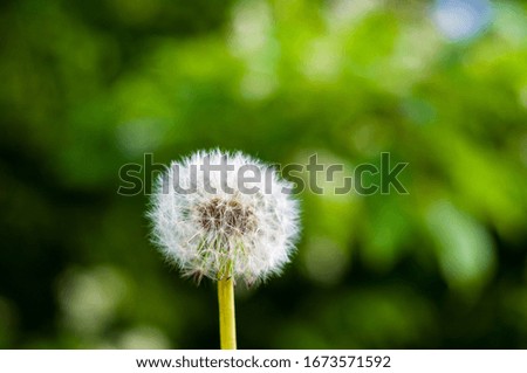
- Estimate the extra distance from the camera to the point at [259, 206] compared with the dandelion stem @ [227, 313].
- The point at [259, 206] sits 10 centimeters further back.
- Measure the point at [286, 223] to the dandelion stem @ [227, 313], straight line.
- roughly 13 centimeters
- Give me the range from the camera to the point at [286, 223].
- Close to 49 centimeters.
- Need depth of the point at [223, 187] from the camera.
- Around 46 centimeters.
